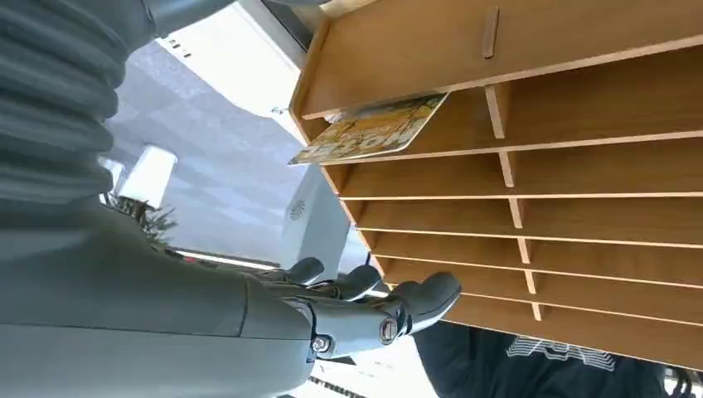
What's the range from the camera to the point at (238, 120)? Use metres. 1.957 metres.
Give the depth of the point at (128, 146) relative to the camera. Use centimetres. 279.6 centimetres.
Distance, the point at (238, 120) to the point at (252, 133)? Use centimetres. 13.0 centimetres.
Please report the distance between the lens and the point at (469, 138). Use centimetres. 15.8 centimetres.
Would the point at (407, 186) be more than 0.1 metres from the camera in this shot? Yep.
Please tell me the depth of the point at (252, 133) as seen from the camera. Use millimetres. 2067 millimetres.
